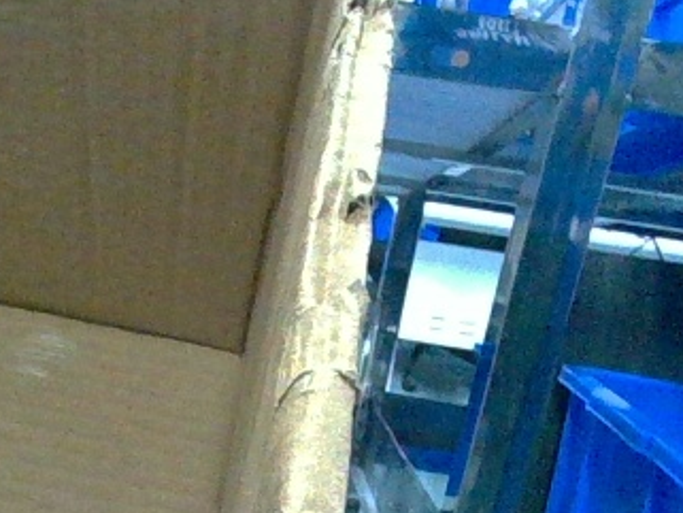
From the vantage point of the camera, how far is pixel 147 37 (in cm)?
25.1

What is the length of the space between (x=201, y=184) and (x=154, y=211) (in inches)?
0.90

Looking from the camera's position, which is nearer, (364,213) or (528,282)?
(364,213)

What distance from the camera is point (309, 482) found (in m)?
0.108

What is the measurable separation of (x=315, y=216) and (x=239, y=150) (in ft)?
0.426

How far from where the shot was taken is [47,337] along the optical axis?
1.089 ft

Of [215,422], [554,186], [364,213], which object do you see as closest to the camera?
[364,213]

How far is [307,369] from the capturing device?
12.6cm

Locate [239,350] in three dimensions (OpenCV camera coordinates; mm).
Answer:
(-41, 37, 339)

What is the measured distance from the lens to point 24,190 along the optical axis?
0.965ft

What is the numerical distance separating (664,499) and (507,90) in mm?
279

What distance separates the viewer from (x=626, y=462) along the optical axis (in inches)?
25.51

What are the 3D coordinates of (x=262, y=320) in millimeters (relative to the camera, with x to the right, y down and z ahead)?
(-22, 18, 239)

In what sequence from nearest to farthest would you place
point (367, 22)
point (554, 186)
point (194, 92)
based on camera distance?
point (367, 22) < point (194, 92) < point (554, 186)

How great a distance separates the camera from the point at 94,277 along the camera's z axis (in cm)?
32.3

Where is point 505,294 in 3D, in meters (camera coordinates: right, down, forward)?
(0.103, 0.026, 0.571)

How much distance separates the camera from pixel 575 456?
2.513 ft

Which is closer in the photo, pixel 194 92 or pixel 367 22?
pixel 367 22

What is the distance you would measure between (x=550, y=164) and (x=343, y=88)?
1.271 ft

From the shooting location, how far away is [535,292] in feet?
1.803

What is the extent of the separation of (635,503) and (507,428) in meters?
0.135

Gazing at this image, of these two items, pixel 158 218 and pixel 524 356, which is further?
pixel 524 356
